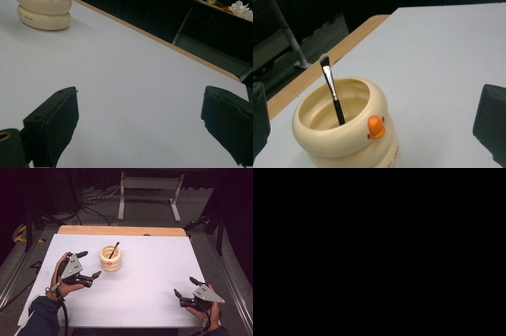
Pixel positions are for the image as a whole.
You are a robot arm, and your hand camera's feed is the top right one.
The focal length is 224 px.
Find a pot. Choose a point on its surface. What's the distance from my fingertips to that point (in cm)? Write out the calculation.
Where the fingertips would meet: pixel (375, 114), depth ≈ 11.2 cm
Pot: pixel (347, 133), depth ≈ 19.7 cm
Forward = object depth - fingertip depth = 19.7 - 11.2 = 8.5 cm
Right of the fingertips ≈ -1.7 cm
Down from the fingertips ≈ 2.1 cm
Total distance = √(forward² + right² + down²) = √(8.5² + (-1.7)² + 2.1²) = 8.9 cm
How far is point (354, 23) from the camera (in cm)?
153.2
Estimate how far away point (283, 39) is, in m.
1.85
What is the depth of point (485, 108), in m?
0.08
